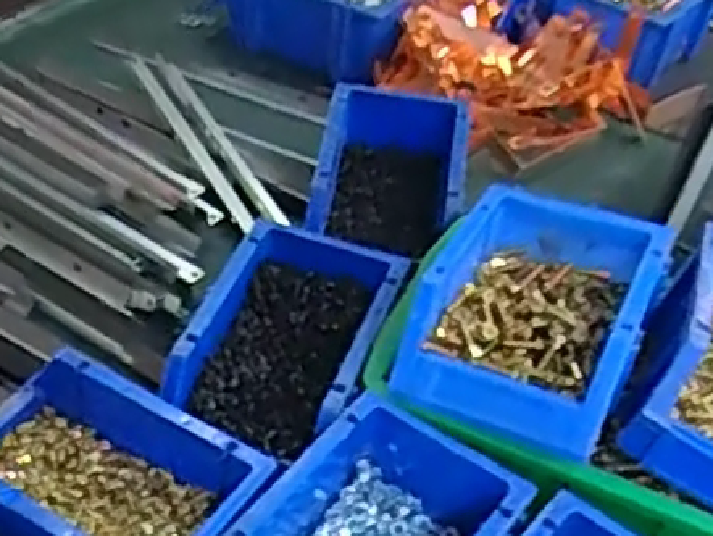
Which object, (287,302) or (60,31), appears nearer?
(287,302)

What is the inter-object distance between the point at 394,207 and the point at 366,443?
244 mm

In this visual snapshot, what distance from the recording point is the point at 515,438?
516 mm

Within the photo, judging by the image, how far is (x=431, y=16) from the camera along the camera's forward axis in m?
0.860

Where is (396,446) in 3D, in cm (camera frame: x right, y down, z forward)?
(2.1, 9.9, 55.7)

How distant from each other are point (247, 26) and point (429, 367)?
1.600 feet

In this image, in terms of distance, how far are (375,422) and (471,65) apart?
41.4cm

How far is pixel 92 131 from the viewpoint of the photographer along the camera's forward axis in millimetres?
777

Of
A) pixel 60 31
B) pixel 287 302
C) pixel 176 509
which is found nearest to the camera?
pixel 176 509

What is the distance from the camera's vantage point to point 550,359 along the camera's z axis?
536 mm

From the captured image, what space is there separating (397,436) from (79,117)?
1.320 feet

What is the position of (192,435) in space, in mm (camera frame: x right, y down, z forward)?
(-83, 85, 500)

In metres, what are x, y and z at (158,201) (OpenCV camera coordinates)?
(-0.143, -0.048, 0.715)

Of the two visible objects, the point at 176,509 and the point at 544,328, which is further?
the point at 544,328

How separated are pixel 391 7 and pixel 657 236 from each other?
369 millimetres

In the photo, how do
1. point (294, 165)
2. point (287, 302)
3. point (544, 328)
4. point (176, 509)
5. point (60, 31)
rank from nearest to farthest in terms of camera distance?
1. point (176, 509)
2. point (544, 328)
3. point (287, 302)
4. point (294, 165)
5. point (60, 31)

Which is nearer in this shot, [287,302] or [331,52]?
[287,302]

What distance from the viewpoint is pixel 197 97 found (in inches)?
34.19

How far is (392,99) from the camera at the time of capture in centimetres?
76.9

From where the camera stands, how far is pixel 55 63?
878mm

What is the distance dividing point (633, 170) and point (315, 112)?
26.2cm

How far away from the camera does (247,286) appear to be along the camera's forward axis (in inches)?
23.98

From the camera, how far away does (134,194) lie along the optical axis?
71.6cm
